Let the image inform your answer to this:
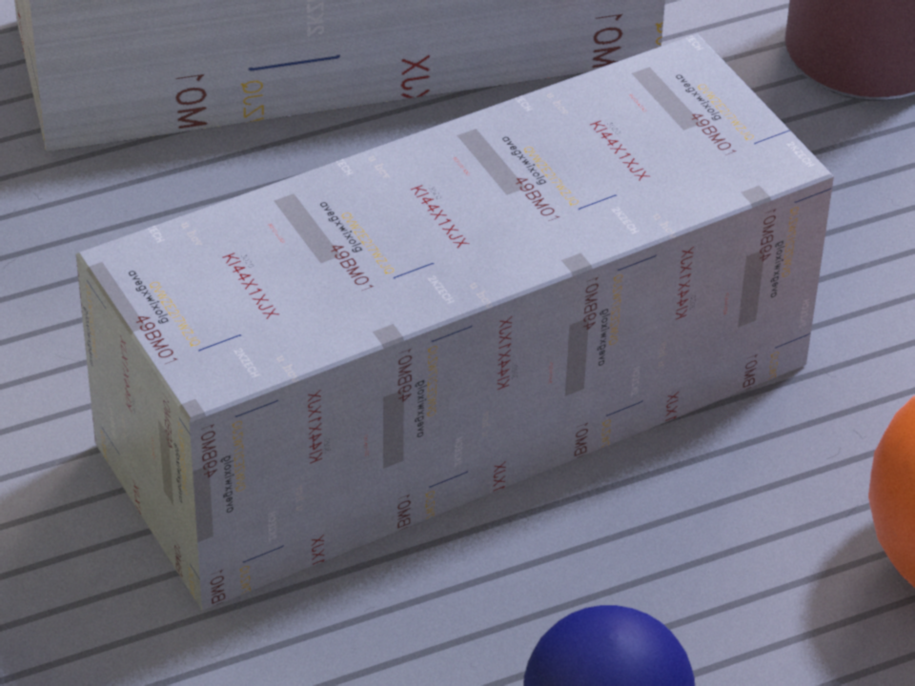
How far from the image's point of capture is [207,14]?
876 millimetres

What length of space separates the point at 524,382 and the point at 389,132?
6.10 inches

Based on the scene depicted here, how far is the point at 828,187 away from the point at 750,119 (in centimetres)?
3.0

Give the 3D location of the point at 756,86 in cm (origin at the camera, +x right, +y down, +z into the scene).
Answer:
(9.4, -8.1, 92.7)

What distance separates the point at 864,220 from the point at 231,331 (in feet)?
0.758

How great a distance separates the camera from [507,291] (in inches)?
29.68

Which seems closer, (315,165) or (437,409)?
(437,409)

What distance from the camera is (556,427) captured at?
31.43 inches

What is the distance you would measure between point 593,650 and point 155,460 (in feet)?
0.423

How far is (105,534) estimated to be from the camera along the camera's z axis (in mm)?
791

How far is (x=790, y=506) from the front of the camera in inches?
31.60

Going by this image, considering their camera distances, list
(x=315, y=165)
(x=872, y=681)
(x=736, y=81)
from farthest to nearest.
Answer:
(x=315, y=165), (x=736, y=81), (x=872, y=681)

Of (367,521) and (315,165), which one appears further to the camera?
(315,165)

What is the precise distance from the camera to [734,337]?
813mm

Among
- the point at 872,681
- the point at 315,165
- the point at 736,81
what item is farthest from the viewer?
the point at 315,165

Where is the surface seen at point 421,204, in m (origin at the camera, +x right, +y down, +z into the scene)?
(-0.009, -0.037, 0.776)

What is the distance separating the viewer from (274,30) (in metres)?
0.886

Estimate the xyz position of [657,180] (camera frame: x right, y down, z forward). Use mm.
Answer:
(53, -43, 785)

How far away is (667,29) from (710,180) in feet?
0.561

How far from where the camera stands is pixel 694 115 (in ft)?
2.636

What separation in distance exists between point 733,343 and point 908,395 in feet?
0.185

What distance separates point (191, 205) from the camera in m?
0.883

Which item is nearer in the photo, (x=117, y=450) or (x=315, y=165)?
(x=117, y=450)
